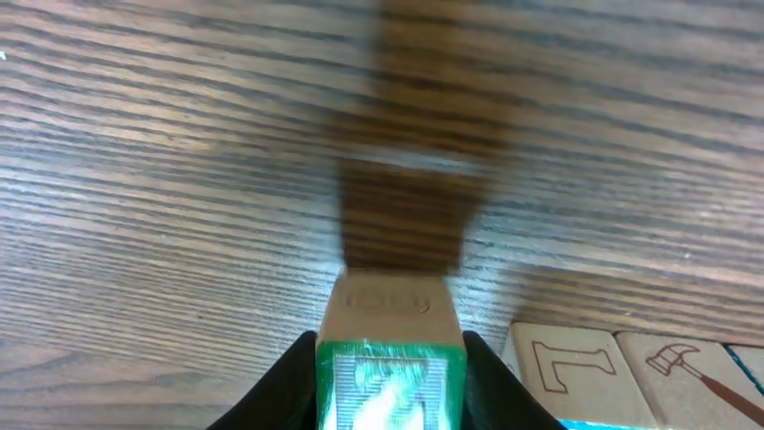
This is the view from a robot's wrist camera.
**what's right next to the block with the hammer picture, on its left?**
a block with a saw-like outline

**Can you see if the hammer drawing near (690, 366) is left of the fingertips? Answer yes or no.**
no

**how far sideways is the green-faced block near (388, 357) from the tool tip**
2 millimetres right

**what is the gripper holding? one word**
block

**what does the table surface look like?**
It has a brown wood grain with dark streaks running across it.

